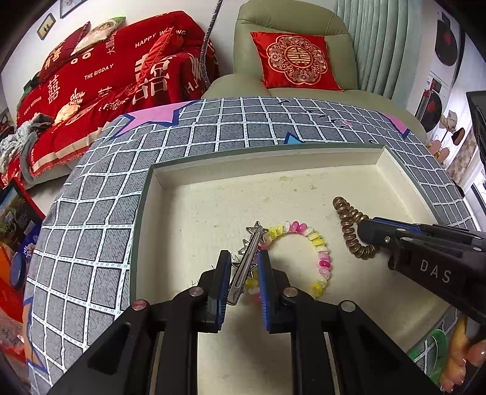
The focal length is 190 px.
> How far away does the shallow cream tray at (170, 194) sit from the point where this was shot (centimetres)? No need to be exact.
About 18 centimetres
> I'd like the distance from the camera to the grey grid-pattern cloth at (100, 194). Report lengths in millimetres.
About 187 millimetres
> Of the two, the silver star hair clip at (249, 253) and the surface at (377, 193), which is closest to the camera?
The silver star hair clip at (249, 253)
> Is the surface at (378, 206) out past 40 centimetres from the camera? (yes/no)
No
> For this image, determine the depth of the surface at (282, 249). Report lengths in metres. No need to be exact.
About 0.14 metres
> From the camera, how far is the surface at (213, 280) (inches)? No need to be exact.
About 3 inches
